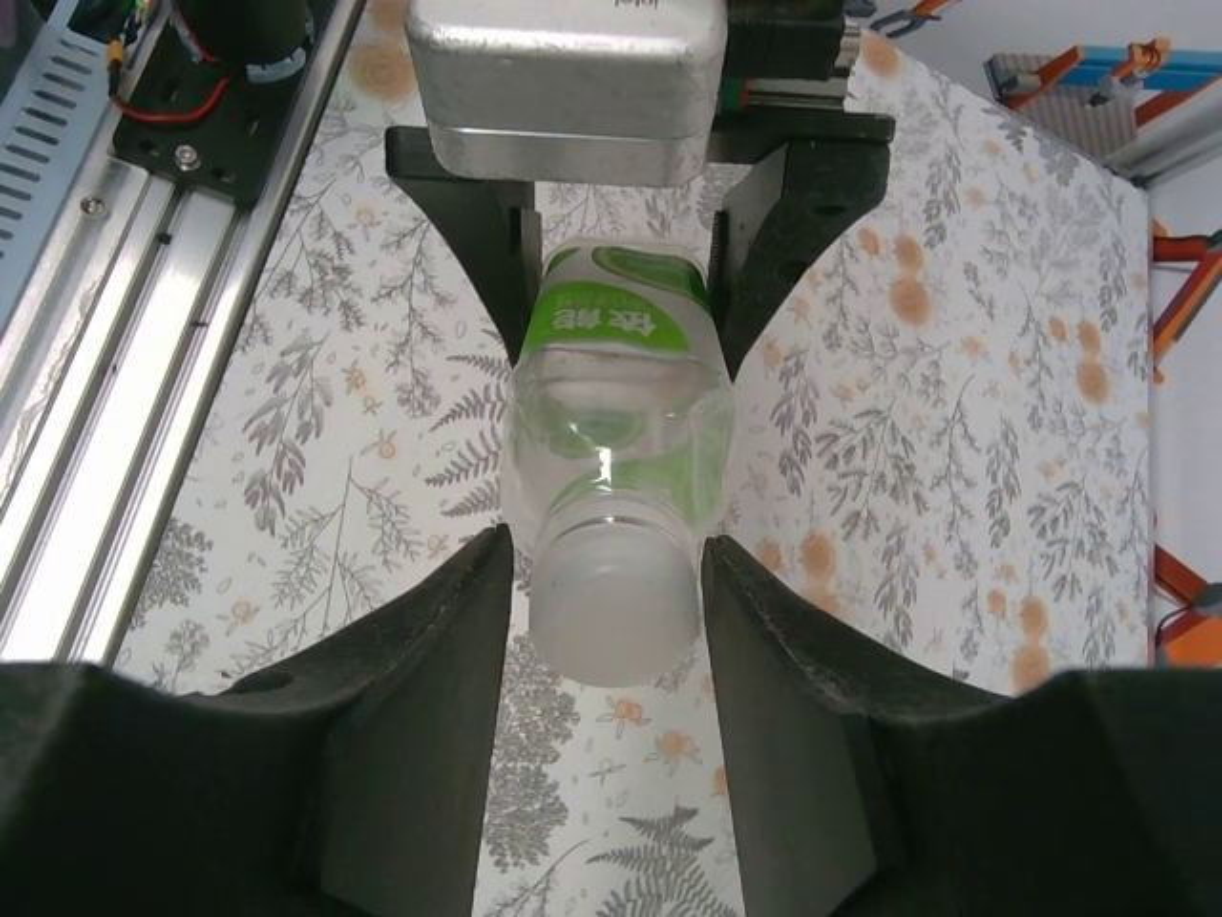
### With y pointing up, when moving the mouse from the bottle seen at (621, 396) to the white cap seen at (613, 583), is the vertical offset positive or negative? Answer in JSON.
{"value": "negative"}

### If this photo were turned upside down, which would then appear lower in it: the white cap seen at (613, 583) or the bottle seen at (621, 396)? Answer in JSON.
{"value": "the bottle"}

